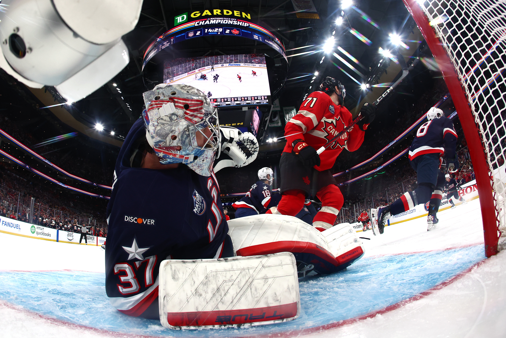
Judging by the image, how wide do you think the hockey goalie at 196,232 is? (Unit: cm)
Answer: 77.2 cm, roughly.
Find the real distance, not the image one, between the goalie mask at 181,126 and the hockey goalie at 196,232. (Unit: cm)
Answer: approx 34.6 cm
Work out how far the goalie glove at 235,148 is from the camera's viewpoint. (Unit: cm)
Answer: 132.7 cm, roughly.
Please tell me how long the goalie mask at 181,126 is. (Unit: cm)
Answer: close to 33.2 cm
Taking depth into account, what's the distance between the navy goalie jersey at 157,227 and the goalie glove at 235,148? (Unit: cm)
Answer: About 52.1 cm.
